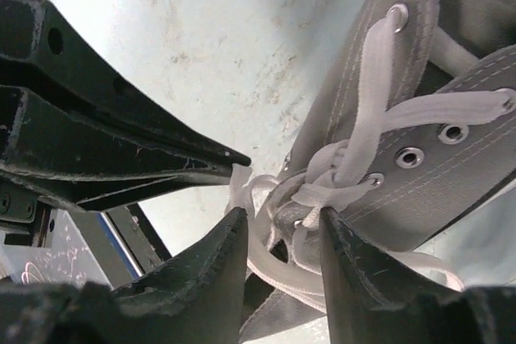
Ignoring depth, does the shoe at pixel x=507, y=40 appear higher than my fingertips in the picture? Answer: yes
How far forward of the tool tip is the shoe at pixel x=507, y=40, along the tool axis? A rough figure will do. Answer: about 2 cm
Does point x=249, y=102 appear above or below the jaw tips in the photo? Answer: above
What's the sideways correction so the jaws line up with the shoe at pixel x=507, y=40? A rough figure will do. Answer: 7 cm right
